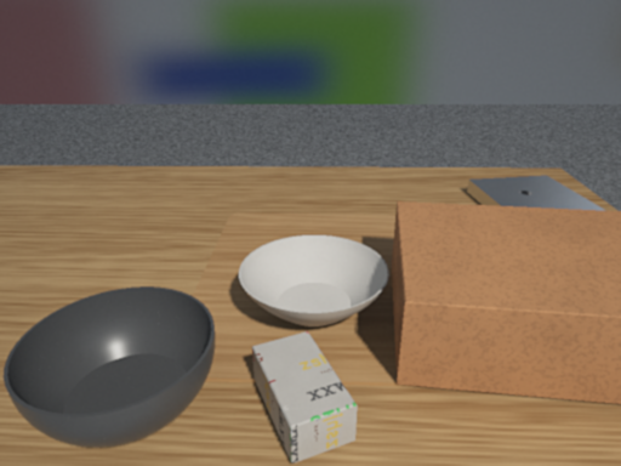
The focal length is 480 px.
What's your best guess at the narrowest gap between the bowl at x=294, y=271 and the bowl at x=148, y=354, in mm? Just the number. 37
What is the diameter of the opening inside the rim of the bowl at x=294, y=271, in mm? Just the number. 112
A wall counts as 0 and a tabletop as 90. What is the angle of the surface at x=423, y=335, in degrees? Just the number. 0
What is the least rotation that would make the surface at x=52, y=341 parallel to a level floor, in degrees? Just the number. 75
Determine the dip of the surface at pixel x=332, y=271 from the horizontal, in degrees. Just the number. 43
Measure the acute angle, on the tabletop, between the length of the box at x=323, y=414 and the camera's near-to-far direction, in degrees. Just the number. 23
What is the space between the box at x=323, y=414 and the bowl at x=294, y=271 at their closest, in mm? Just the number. 11
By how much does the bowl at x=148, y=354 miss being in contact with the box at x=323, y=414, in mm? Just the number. 23
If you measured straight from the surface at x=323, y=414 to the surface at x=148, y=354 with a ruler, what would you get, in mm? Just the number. 141
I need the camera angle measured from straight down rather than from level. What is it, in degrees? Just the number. 63
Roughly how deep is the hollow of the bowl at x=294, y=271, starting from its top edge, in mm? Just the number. 31
